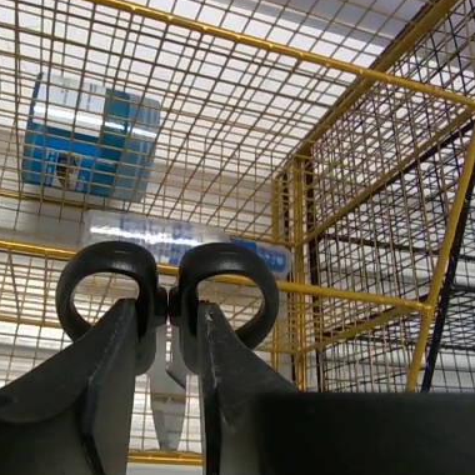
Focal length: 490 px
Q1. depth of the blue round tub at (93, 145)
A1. approximately 28.3 cm

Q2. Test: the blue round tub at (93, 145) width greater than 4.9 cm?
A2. yes

